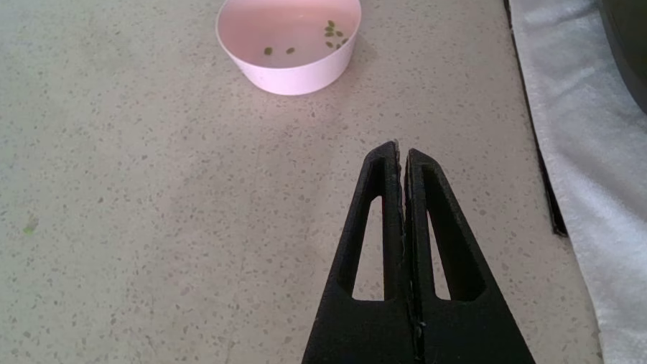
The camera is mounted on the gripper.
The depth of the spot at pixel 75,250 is 32.8 centimetres.
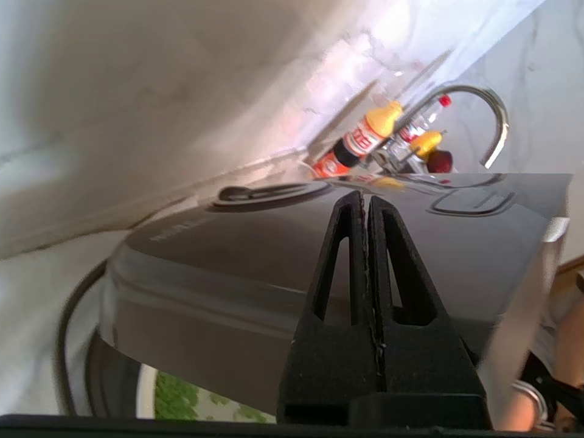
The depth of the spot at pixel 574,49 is 73.4 centimetres.
